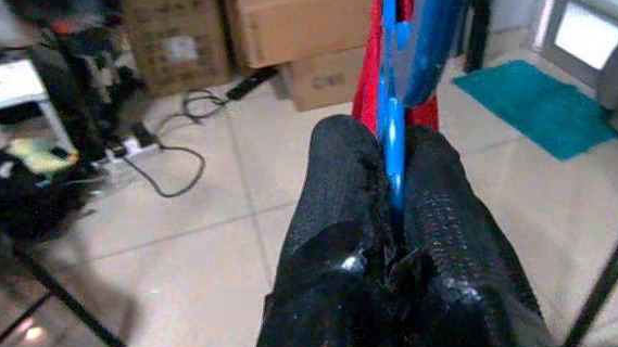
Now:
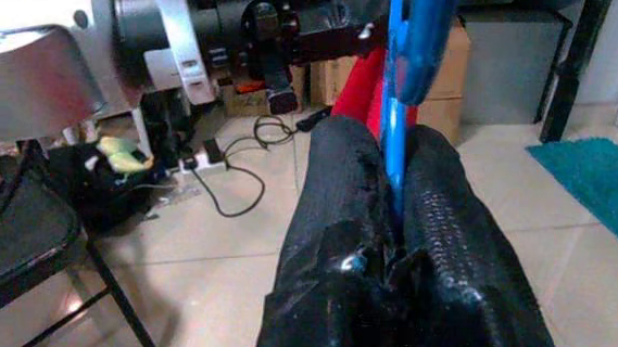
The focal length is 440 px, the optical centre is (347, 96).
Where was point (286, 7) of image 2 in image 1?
moved
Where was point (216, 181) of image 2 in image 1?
[151, 164]
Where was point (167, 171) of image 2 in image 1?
[96, 164]
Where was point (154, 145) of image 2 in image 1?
[76, 140]
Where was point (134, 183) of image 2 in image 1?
[60, 182]
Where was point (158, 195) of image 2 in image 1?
[89, 189]
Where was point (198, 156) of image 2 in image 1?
[127, 143]
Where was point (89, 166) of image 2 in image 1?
[3, 173]
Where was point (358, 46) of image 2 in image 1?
moved
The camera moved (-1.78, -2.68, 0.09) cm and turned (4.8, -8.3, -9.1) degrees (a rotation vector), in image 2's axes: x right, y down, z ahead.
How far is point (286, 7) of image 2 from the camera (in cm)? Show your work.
Same point in image 1: it moved, so can't triangulate
Depth by eye ≈ 18.3 cm
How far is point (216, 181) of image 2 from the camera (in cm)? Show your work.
Same point in image 1: (151, 164)
Lens distortion: small
Corrected for the turn = (151, 164) rotated by (-4.8, 8.3, 9.1) degrees = (210, 172)
Shift in y = 172 - 181 = -9 px, too small to triangulate
Depth by eye ≈ 129.6 cm
